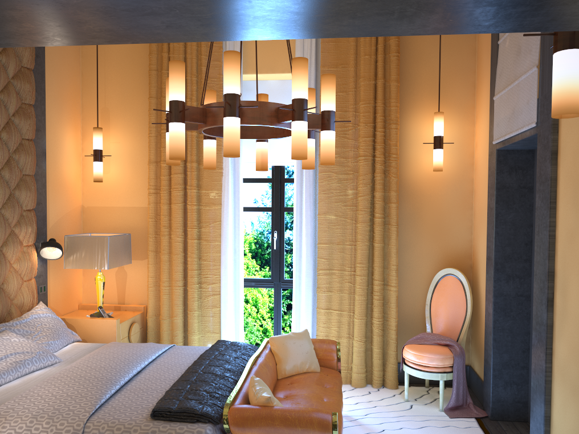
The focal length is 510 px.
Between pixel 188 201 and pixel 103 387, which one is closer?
pixel 103 387

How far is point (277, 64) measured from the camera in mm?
4967

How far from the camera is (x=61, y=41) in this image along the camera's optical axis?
4.29 feet

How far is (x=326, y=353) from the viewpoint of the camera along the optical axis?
4.05m

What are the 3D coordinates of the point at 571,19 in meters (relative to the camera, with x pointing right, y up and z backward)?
(0.63, 0.44, -1.13)

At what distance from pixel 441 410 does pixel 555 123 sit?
249 cm

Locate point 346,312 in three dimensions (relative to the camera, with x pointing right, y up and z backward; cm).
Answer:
(54, -91, -479)

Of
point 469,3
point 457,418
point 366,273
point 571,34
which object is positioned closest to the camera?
point 469,3

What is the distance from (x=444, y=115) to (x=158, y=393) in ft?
11.5

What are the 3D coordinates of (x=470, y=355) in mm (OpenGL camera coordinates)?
(1731, -1327, -4805)

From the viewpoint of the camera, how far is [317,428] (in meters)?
2.61

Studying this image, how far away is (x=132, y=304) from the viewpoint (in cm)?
517

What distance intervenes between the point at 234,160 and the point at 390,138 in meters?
1.50

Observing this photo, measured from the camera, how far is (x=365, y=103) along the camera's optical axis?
15.3 ft

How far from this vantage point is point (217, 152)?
489 cm

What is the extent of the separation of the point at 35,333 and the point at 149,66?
8.65 feet

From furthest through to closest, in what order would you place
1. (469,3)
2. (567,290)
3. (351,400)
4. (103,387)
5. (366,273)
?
(366,273), (351,400), (103,387), (567,290), (469,3)

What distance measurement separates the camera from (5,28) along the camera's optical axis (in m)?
1.21

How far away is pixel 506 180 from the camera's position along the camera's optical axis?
3.97 meters

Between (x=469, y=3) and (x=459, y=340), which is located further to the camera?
(x=459, y=340)

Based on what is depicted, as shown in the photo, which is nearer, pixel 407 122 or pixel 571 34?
pixel 571 34

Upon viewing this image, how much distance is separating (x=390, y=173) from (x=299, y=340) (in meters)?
1.78

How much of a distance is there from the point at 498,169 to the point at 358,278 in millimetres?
1555
